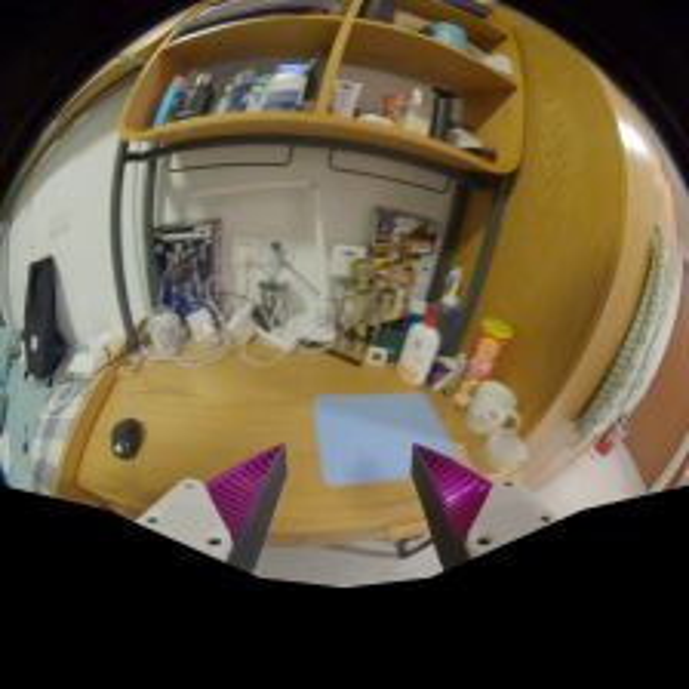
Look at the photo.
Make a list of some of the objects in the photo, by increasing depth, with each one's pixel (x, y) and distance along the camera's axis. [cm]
1. white mug: [493, 404], 48.0 cm
2. blue mat: [370, 438], 48.9 cm
3. red chip can: [481, 364], 52.2 cm
4. white bottle: [419, 352], 59.6 cm
5. white power adapter: [201, 324], 64.2 cm
6. white power adapter: [241, 327], 64.9 cm
7. white power adapter: [281, 339], 66.6 cm

